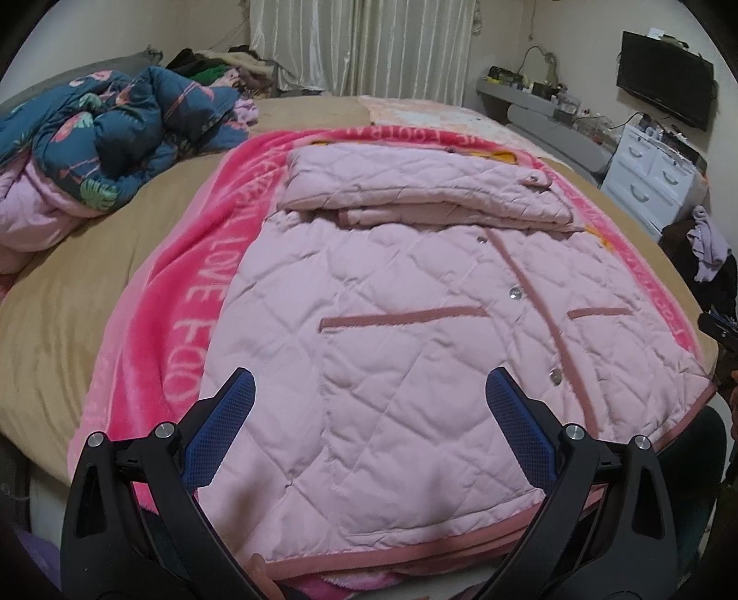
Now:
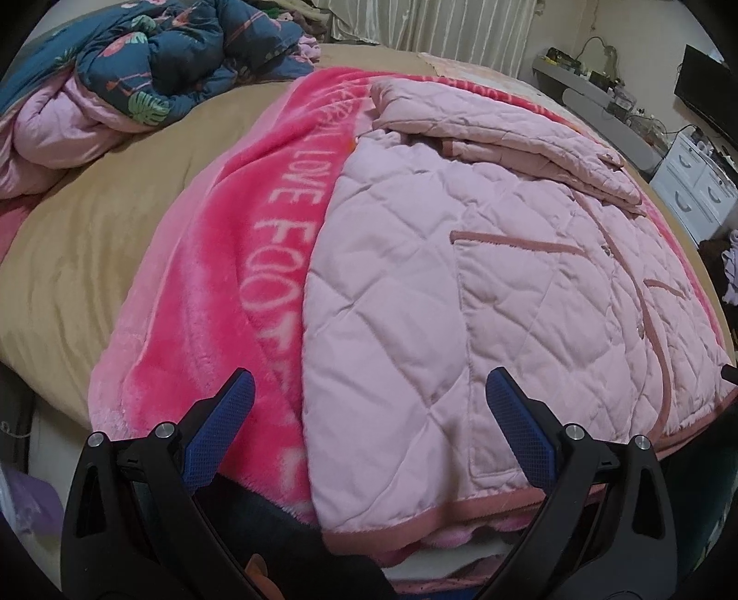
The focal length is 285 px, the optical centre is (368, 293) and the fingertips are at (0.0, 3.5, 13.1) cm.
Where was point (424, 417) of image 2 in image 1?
[285, 488]
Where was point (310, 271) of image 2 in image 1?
[204, 371]
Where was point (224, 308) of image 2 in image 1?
[151, 401]
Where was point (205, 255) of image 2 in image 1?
[135, 359]
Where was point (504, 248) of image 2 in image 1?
[370, 329]
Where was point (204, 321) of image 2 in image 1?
[138, 412]
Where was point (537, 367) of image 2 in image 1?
[391, 445]
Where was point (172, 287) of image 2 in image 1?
[120, 382]
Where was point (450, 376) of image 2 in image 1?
[305, 455]
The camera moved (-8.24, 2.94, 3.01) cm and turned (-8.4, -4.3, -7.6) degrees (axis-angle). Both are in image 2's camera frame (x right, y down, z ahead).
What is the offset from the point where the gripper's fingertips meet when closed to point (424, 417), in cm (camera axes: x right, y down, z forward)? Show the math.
Same point in image 1: (285, 488)
Lens distortion: too large to triangulate
Estimated depth ~ 12.8 cm
Right of the camera ~ 2.8 cm
Down from the camera ~ 6.1 cm
From the fingertips = (right, down, depth) - fingertips = (2.8, 6.1, 12.8) - (0.0, 3.5, 13.1) = (2.8, 2.6, -0.3) cm
Would closing now pinch that exact spot? no
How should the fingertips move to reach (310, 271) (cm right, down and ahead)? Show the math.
Same point in image 1: (204, 371)
Lens distortion: too large to triangulate
Estimated depth ~ 17.4 cm
Right of the camera = (x - centre x) * depth / focal length = (310 - 368) * 17.4 / 285 = -3.5 cm
Down from the camera = (y - centre y) * depth / focal length = (271 - 293) * 17.4 / 285 = -1.3 cm
From the fingertips = (right, down, depth) - fingertips = (-3.5, -1.3, 17.4) - (0.0, 3.5, 13.1) = (-3.5, -4.8, 4.3) cm
Would closing now pinch that exact spot? no
